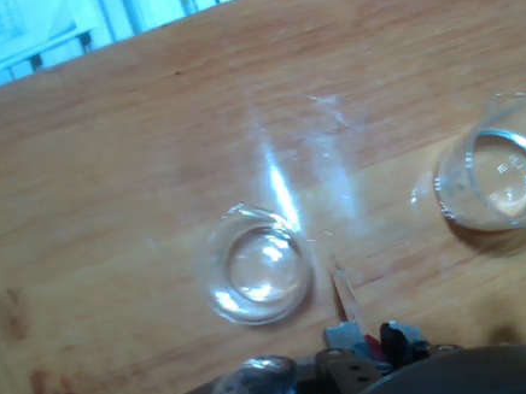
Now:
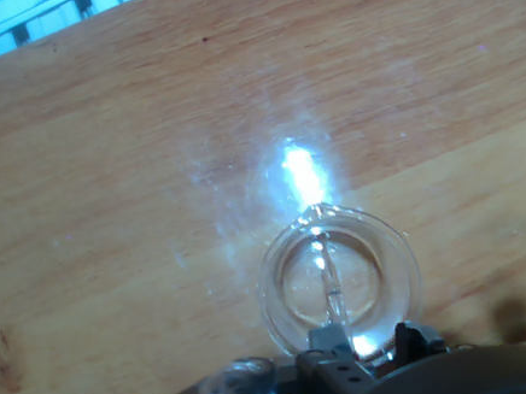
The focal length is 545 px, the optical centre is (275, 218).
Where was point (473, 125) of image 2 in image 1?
[380, 150]
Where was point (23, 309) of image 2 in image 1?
[30, 275]
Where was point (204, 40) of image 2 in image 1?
[177, 74]
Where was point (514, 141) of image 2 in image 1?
[411, 163]
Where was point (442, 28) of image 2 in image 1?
[361, 73]
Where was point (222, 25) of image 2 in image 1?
[192, 63]
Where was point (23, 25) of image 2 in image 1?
[38, 55]
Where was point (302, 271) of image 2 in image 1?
[244, 256]
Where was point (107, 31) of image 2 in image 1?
[103, 64]
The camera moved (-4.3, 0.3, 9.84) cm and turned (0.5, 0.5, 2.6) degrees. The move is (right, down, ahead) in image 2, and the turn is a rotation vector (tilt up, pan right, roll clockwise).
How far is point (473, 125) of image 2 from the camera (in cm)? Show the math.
In image 1: (380, 150)
Lens distortion: small
Without the rotation = (380, 150) rotated by (-0.5, -0.5, -2.6) degrees = (372, 150)
Parallax in x = 372 − 473 = -101 px
Pixels from centre = 372 − 275 = 97 px
Depth = (focal length × move right − pixels from centre × move ahead) ÷ parallax = (545 × (-4.3) − 97 × 9.84) ÷ (-101) = (-2343.5 − 954.48) ÷ (-101) = -3297.98 ÷ (-101) = 32.7 cm
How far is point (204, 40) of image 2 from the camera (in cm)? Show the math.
In image 1: (177, 74)
Lens distortion: small
Without the rotation = (177, 74) rotated by (-0.5, -0.5, -2.6) degrees = (166, 84)
Parallax in y = 84 − 40 = 44 px
Pixels from centre = 84 − 218 = -134 px
Depth = (focal length × move down − pixels from centre × move ahead) ÷ parallax = (545 × 0.3 − (-134) × 9.84) ÷ 44 = (163.5 − (-1318.56)) ÷ 44 = 1482.06 ÷ 44 = 33.7 cm
